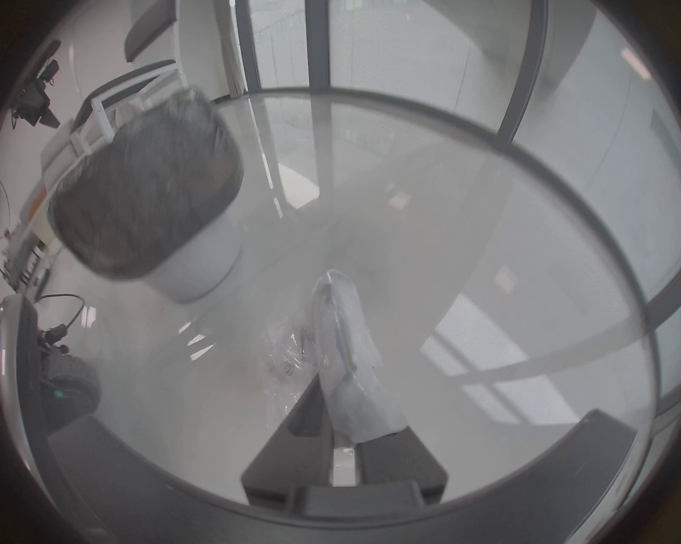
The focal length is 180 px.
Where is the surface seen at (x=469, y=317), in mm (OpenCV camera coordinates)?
(183, 63, 221)

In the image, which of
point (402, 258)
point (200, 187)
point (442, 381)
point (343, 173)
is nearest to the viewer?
point (200, 187)

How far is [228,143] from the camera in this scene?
15.4cm

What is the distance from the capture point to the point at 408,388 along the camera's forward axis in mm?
181

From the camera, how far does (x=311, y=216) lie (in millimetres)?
321

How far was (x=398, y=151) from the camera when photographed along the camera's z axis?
18.66 inches

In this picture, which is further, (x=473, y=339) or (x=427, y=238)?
(x=427, y=238)

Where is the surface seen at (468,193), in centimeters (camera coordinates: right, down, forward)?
(31.5, -19.4, 37.0)

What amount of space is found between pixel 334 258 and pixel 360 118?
0.778m

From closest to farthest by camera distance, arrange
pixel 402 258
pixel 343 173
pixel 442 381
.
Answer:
pixel 442 381 < pixel 402 258 < pixel 343 173

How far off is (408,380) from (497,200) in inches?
19.31

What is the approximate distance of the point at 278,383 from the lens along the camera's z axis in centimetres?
15.9

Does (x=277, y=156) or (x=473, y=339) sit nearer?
(x=473, y=339)

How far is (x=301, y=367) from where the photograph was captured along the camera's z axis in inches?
6.53

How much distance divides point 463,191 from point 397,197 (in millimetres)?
191

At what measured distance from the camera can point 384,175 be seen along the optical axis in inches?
15.52

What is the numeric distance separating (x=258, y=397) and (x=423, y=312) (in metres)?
0.231

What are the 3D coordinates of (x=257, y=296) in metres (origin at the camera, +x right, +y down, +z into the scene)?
(-0.115, 0.033, 0.243)

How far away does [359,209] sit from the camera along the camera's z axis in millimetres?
329

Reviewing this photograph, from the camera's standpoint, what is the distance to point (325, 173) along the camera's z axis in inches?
15.77

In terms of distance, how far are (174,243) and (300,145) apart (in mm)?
514

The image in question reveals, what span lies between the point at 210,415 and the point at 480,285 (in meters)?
0.418

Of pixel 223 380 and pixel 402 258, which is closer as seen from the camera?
pixel 223 380
